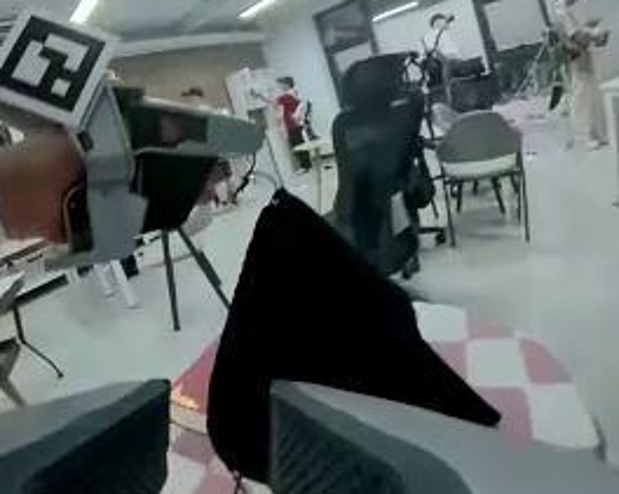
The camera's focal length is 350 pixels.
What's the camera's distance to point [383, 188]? 135.9cm.
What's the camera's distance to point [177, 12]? 401.9cm.
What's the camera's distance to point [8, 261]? 263.6cm.
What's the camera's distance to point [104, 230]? 19.1cm.
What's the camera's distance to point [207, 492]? 34.3cm.
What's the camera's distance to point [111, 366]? 171.1cm.
